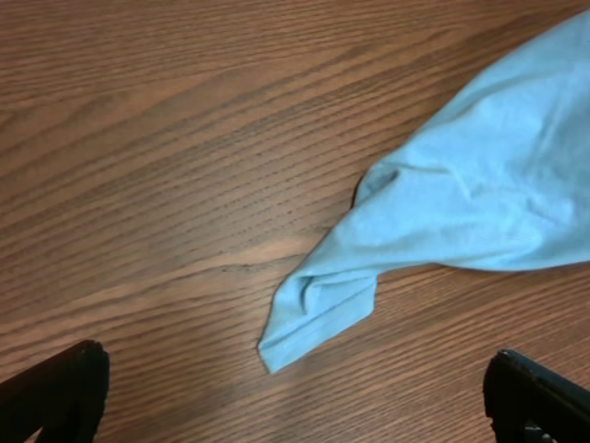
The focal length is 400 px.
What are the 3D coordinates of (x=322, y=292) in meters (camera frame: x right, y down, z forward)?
(0.017, 0.044, 0.248)

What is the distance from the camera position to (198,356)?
8.96 inches

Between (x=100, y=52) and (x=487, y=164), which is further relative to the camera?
(x=487, y=164)

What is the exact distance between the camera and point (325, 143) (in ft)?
0.898

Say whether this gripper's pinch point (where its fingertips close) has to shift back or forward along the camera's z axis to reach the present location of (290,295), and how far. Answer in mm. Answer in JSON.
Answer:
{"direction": "forward", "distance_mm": 148}

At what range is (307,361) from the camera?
0.238 meters

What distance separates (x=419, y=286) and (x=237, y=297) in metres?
0.119

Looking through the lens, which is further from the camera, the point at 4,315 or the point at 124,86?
the point at 124,86

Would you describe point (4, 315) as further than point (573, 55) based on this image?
No

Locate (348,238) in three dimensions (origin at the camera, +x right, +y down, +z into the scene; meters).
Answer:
(0.034, 0.011, 0.255)

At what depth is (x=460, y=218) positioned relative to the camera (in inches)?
10.70

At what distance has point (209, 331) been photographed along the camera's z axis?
9.12 inches

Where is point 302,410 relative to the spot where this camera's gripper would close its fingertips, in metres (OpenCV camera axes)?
(0.004, 0.076, 0.136)

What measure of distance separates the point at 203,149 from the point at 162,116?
34 mm

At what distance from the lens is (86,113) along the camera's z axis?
0.247 m

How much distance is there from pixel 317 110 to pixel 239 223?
98mm

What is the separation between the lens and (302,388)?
23.4 centimetres

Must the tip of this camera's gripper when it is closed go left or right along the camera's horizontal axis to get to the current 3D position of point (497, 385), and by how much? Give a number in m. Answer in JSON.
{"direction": "right", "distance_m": 0.046}

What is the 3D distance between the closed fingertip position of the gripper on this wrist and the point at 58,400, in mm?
50

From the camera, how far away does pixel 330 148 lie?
0.273 metres

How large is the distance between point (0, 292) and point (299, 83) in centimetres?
22.1

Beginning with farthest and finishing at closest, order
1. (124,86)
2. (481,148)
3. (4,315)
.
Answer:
(481,148) > (124,86) > (4,315)

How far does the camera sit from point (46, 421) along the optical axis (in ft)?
0.243

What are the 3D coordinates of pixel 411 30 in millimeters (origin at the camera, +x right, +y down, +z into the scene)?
(91, -150, 310)

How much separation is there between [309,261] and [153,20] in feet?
0.635

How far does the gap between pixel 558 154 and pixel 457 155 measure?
0.083 metres

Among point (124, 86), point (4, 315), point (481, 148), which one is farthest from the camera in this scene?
point (481, 148)
